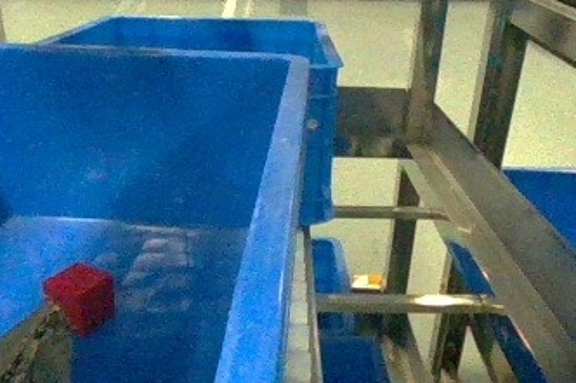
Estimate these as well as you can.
Along the tool axis, the small plain red cube sits beyond the tool tip by 0.306 m.
Taken left-right from the claw, the small plain red cube is located 0.165 m to the left.
